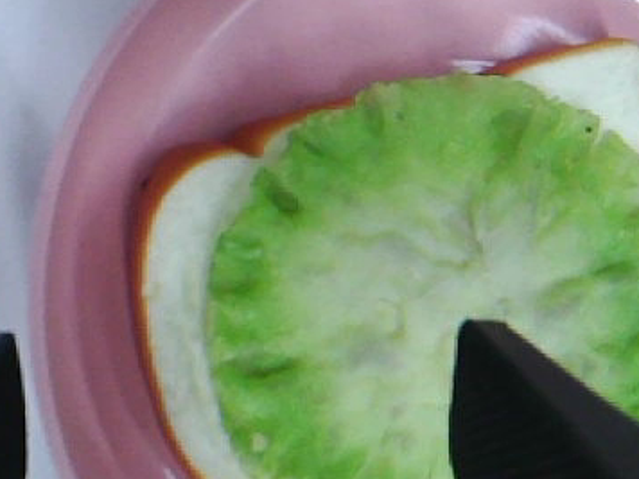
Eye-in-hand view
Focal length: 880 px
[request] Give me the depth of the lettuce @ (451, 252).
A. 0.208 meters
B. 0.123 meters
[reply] A.
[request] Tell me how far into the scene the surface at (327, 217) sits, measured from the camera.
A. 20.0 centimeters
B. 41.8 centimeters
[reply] A.
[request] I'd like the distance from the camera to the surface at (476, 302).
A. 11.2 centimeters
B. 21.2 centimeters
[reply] B.
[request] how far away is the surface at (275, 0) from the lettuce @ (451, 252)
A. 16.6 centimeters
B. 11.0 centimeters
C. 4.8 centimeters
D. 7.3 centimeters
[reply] D.
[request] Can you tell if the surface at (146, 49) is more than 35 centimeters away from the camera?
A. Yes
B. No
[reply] B.
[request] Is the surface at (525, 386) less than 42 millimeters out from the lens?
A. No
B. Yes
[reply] A.
